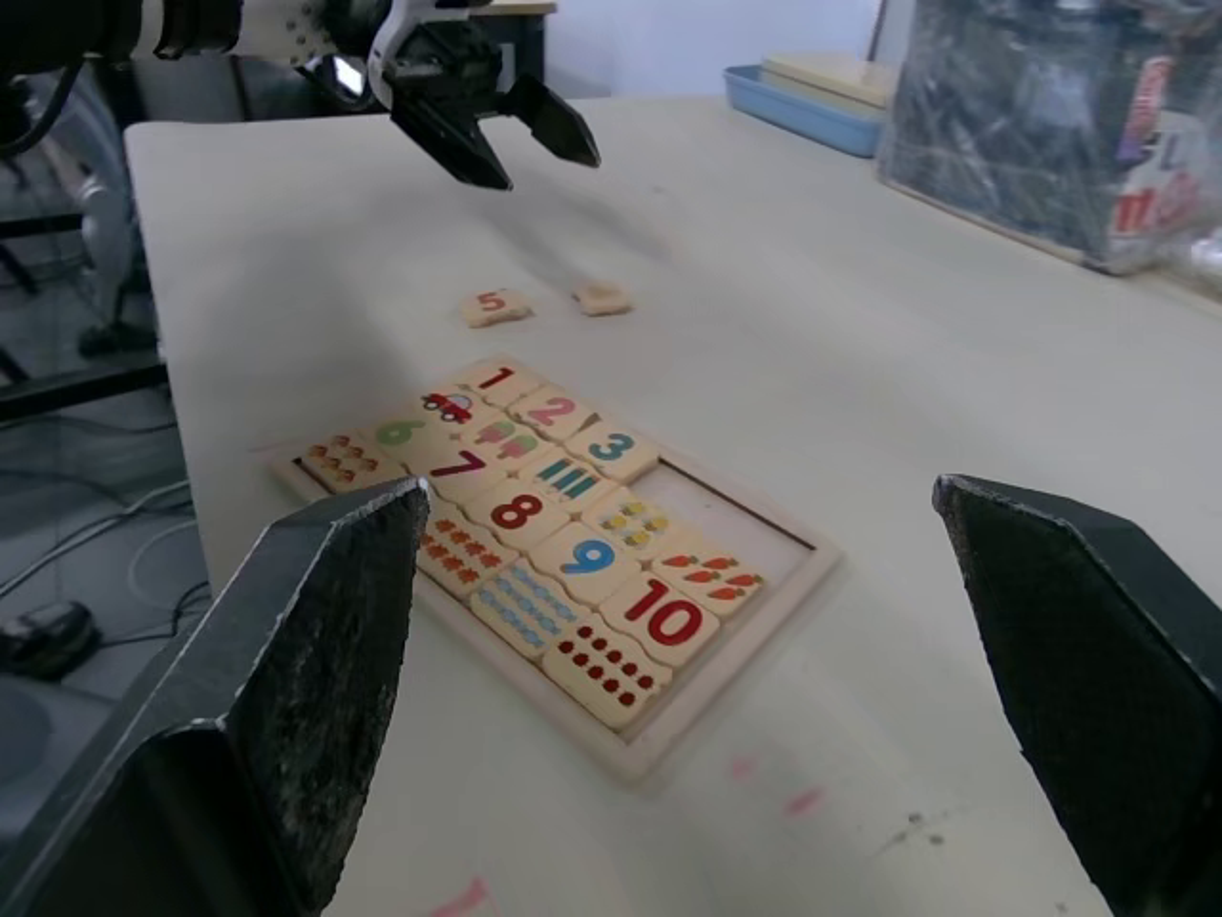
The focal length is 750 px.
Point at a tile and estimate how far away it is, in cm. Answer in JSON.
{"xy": [600, 667], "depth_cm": 23.7}
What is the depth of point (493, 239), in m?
0.518
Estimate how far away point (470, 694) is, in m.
0.232
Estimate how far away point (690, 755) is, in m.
0.219
